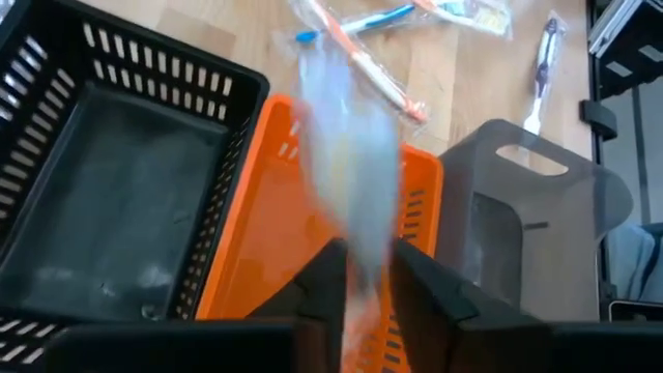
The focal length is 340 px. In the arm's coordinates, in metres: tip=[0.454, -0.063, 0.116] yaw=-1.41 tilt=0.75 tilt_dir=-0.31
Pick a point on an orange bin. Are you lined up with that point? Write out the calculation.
Orange bin: pixel (277, 229)
Where the gripper would land if lowered straight down: (365, 248)
Gap right in the image ≈ -0.004 m
Gap up in the image ≈ 0.026 m
Image right, in the arm's axes = (cos(yaw), sin(yaw)) = (cos(-1.41), sin(-1.41)) = (0.160, -0.987)
Image up, in the arm's axes = (-sin(yaw), cos(yaw)) = (0.987, 0.160)
Move = gap right × image right + gap up × image up = -0.004 × (0.160, -0.987) + 0.026 × (0.987, 0.160) = (0.025, 0.008) m
Goal = tip + move = (0.454, -0.063) + (0.025, 0.008) = (0.479, -0.055) m
Length of the move = √(0.025² + 0.008²) = 0.026 m
Lined up (within 0.02 m)? 0.026 ≥ 0.02, so no
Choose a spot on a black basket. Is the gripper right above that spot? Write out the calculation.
Black basket: pixel (81, 58)
Where the gripper would land if lowered straight down: (365, 248)
Gap right in the image ≈ -0.119 m
Gap up in the image ≈ 0.104 m
Image right, in the arm's axes = (cos(yaw), sin(yaw)) = (cos(-1.41), sin(-1.41)) = (0.160, -0.987)
Image up, in the arm's axes = (-sin(yaw), cos(yaw)) = (0.987, 0.160)
Move = gap right × image right + gap up × image up = -0.119 × (0.160, -0.987) + 0.104 × (0.987, 0.160) = (0.084, 0.134) m
Goal = tip + move = (0.454, -0.063) + (0.084, 0.134) = (0.538, 0.071) m
Length of the move = √(0.084² + 0.134²) = 0.158 m
Lined up (within 0.02 m)? 0.158 ≥ 0.02, so no
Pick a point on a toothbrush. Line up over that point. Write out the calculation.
Toothbrush: pixel (551, 32)
Where the gripper would land if lowered straight down: (365, 248)
Gap right in the image ≈ 0.284 m
Gap up in the image ≈ 0.260 m
Image right, in the arm's axes = (cos(yaw), sin(yaw)) = (cos(-1.41), sin(-1.41)) = (0.160, -0.987)
Image up, in the arm's axes = (-sin(yaw), cos(yaw)) = (0.987, 0.160)
Move = gap right × image right + gap up × image up = 0.284 × (0.160, -0.987) + 0.260 × (0.987, 0.160) = (0.302, -0.239) m
Goal = tip + move = (0.454, -0.063) + (0.302, -0.239) = (0.756, -0.302) m
Length of the move = √(0.302² + (-0.239)²) = 0.385 m
Lined up already (within 0.02 m)? 0.385 ≥ 0.02, so no
